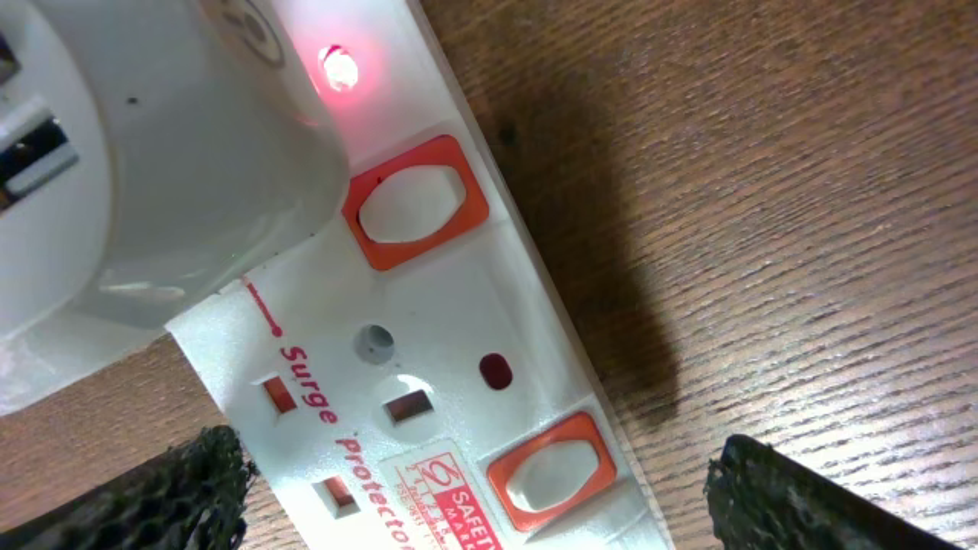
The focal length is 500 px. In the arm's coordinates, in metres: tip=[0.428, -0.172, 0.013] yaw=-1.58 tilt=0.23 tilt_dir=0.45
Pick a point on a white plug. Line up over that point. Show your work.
White plug: at (152, 168)
Spot straight below the gripper: (483, 455)
Gap right in the image ≈ -0.029 m
Gap up in the image ≈ 0.055 m
Image right, in the arm's axes = (cos(yaw), sin(yaw)) = (cos(-1.58), sin(-1.58)) = (-0.009, -1.000)
Image up, in the arm's axes = (-sin(yaw), cos(yaw)) = (1.000, -0.009)
Move = gap right · image right + gap up · image up = -0.029 · (-0.009, -1.000) + 0.055 · (1.000, -0.009) = (0.055, 0.029) m
Goal = tip + move = (0.428, -0.172) + (0.055, 0.029) = (0.483, -0.143) m
Distance to move = √(0.055² + 0.029²) = 0.062 m
Lined up before moving (within 0.02 m)? 0.062 ≥ 0.02, so no
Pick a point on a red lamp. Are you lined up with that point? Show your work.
Red lamp: at (336, 67)
Spot straight below the gripper: (483, 455)
Gap right in the image ≈ -0.023 m
Gap up in the image ≈ 0.069 m
Image right, in the arm's axes = (cos(yaw), sin(yaw)) = (cos(-1.58), sin(-1.58)) = (-0.009, -1.000)
Image up, in the arm's axes = (-sin(yaw), cos(yaw)) = (1.000, -0.009)
Move = gap right · image right + gap up · image up = -0.023 · (-0.009, -1.000) + 0.069 · (1.000, -0.009) = (0.069, 0.022) m
Goal = tip + move = (0.428, -0.172) + (0.069, 0.022) = (0.497, -0.150) m
Distance to move = √(0.069² + 0.022²) = 0.072 m
Lined up (within 0.02 m)? 0.072 ≥ 0.02, so no
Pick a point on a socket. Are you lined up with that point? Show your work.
Socket: at (445, 352)
Spot straight below the gripper: (483, 455)
Gap right in the image ≈ -0.006 m
Gap up in the image ≈ 0.024 m
Image right, in the arm's axes = (cos(yaw), sin(yaw)) = (cos(-1.58), sin(-1.58)) = (-0.009, -1.000)
Image up, in the arm's axes = (-sin(yaw), cos(yaw)) = (1.000, -0.009)
Move = gap right · image right + gap up · image up = -0.006 · (-0.009, -1.000) + 0.024 · (1.000, -0.009) = (0.024, 0.006) m
Goal = tip + move = (0.428, -0.172) + (0.024, 0.006) = (0.452, -0.166) m
Distance to move = √(0.024² + 0.006²) = 0.025 m
Lined up (within 0.02 m)? 0.025 ≥ 0.02, so no
